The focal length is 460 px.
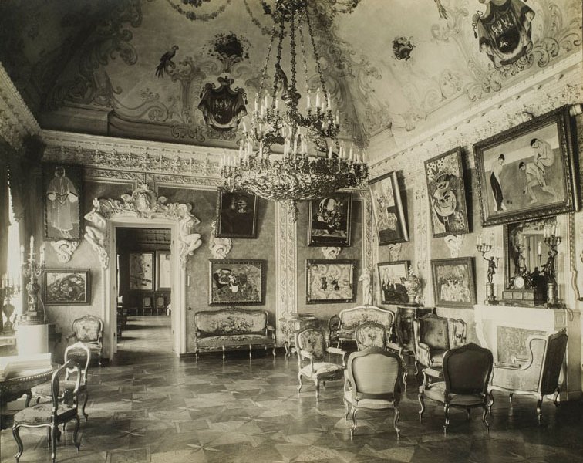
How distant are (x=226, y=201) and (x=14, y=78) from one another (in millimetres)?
4943

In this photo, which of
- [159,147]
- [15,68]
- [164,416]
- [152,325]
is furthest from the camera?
[152,325]

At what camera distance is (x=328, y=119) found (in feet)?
22.0

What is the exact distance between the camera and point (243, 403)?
22.2 feet

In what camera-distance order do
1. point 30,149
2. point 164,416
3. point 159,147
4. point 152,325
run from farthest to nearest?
point 152,325 > point 159,147 > point 30,149 > point 164,416

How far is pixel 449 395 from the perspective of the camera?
5.49 meters

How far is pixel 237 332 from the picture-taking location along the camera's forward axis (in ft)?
36.0

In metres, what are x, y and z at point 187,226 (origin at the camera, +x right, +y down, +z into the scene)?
(-2.46, -0.12, 10.90)

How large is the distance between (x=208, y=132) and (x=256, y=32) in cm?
270

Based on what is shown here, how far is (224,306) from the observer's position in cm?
1112

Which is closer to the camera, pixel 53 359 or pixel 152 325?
pixel 53 359

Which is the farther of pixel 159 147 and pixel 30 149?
pixel 159 147

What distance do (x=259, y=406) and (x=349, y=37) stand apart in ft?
24.4

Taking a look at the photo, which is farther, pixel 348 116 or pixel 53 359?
pixel 348 116

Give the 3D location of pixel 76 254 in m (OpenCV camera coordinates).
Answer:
(-4.71, 0.50, 10.09)

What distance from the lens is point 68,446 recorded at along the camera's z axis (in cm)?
510

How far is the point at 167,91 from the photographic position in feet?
34.9

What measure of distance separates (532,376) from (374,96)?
7.12 meters

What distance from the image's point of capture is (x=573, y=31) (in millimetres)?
6516

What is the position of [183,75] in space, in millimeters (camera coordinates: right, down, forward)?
(-2462, -3549, 10453)

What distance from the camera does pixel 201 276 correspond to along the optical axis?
1098 cm

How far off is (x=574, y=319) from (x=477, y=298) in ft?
6.95

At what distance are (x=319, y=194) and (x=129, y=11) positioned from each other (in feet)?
17.2
